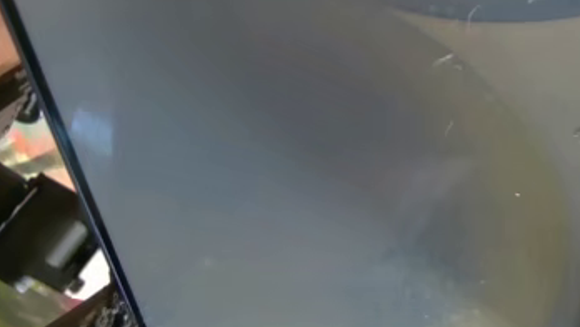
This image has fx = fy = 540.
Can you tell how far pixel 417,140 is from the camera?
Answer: around 6.4 cm
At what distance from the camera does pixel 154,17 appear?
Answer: around 6.0 cm
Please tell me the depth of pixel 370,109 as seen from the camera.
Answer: around 6.3 cm
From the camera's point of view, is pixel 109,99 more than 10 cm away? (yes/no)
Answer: no
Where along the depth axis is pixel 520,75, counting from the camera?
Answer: around 5.7 cm
